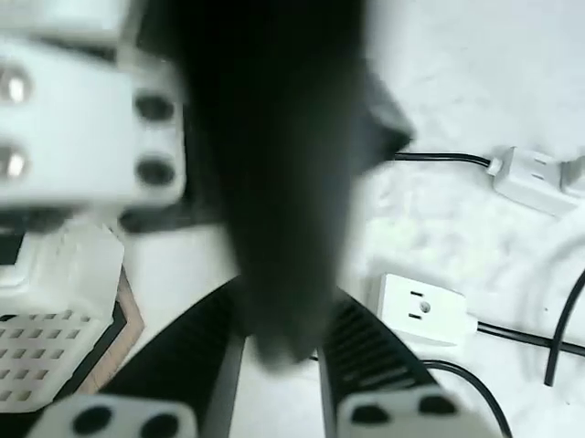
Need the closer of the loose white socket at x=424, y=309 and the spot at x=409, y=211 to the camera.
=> The loose white socket at x=424, y=309 is closest.
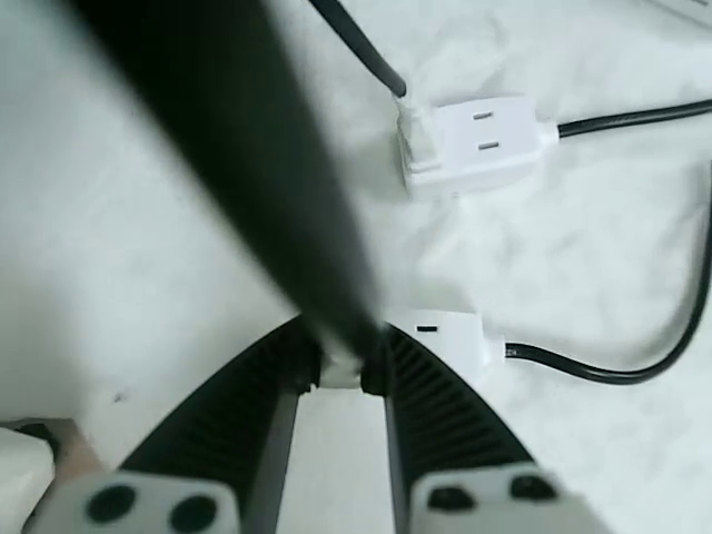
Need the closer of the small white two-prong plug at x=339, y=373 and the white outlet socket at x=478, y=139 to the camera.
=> The small white two-prong plug is closest.
